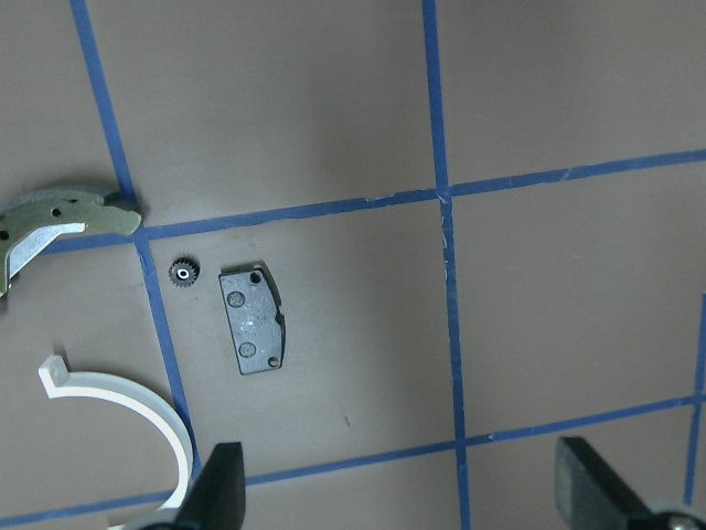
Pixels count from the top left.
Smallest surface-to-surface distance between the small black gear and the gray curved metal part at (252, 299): 0.016 meters
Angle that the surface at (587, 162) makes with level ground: 0°
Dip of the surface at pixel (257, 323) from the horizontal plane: 1°
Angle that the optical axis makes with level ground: 73°
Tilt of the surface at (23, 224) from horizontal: 26°
